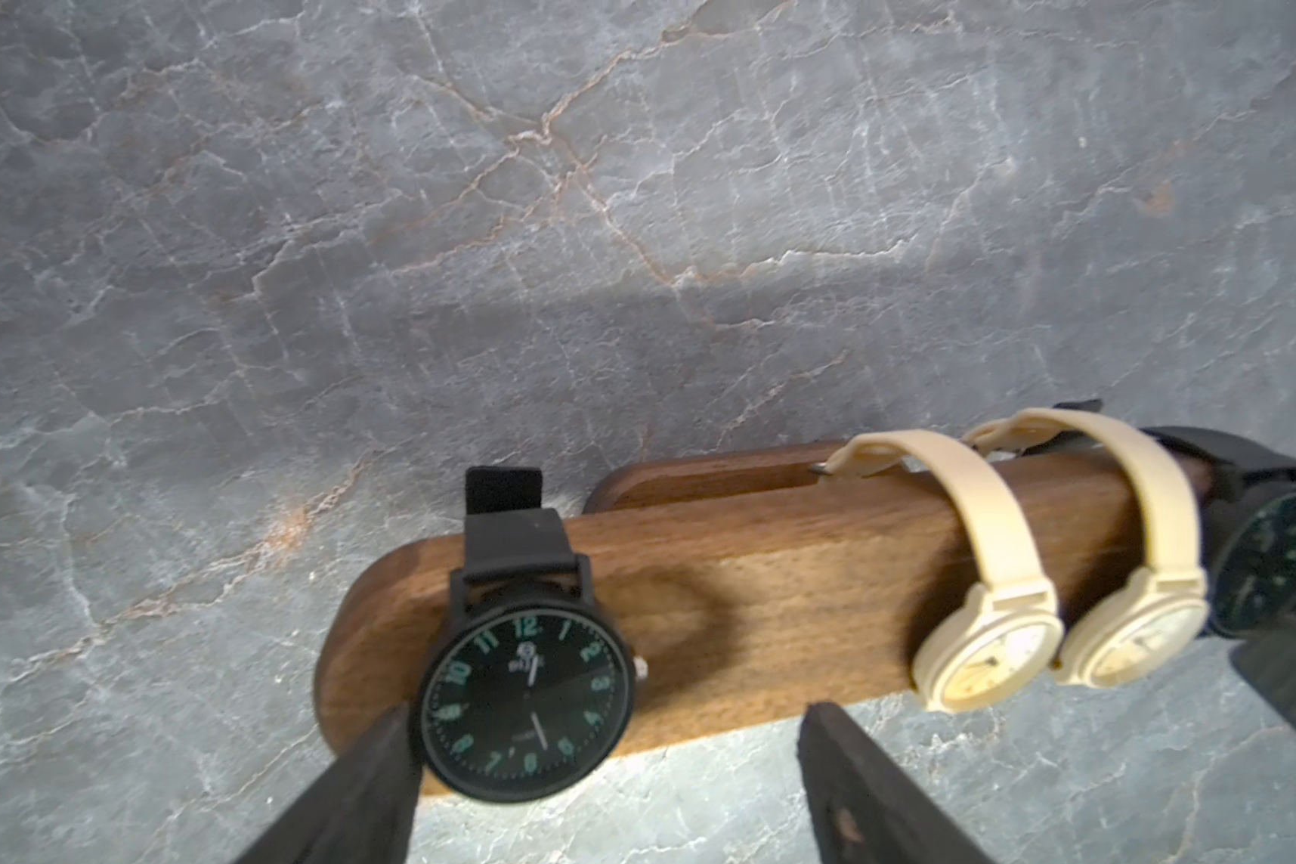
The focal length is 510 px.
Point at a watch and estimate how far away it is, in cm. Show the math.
Pixel: (527, 688)
Opposite edges: (446, 621), (634, 663)
Span in pixels = √((634 − 446)² + (663 − 621)²) = 193 px
True span ≈ 3.2 cm
Distance from the camera = focal length × true span ÷ span in pixels = 510 × 3.2 ÷ 193 = 8.5 cm
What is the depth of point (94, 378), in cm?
15.4
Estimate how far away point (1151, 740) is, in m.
0.247
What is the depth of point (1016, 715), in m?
0.230
